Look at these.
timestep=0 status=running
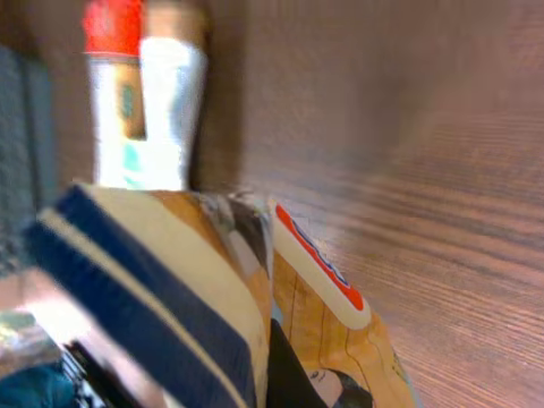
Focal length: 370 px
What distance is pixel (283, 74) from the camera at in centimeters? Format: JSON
{"result_cm": 25.4}
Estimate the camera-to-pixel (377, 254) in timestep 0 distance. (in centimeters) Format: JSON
{"result_cm": 22.3}
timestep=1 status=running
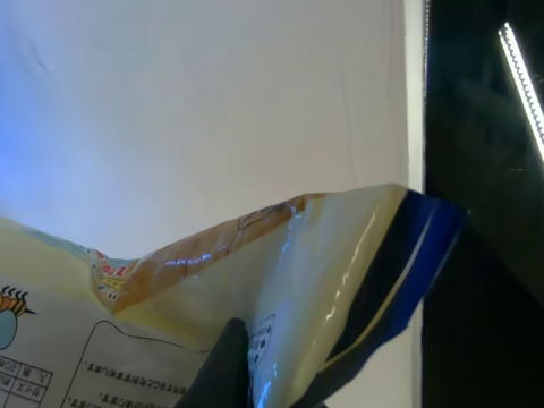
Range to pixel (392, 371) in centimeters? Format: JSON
{"result_cm": 32.8}
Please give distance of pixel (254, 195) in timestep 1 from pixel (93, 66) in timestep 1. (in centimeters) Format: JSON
{"result_cm": 10.7}
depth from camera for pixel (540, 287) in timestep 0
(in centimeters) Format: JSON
{"result_cm": 17.2}
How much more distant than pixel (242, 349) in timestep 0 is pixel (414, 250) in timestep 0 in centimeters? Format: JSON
{"result_cm": 13.7}
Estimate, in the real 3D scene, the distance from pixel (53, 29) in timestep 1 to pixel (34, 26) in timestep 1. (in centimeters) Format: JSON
{"result_cm": 0.8}
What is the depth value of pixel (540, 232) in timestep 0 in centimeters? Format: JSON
{"result_cm": 16.9}
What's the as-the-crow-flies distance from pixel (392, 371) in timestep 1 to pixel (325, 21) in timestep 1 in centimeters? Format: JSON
{"result_cm": 29.2}
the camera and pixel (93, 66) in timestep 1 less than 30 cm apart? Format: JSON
{"result": true}
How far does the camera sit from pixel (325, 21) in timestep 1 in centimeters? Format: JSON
{"result_cm": 16.8}
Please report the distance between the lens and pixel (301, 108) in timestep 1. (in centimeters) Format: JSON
{"result_cm": 19.1}
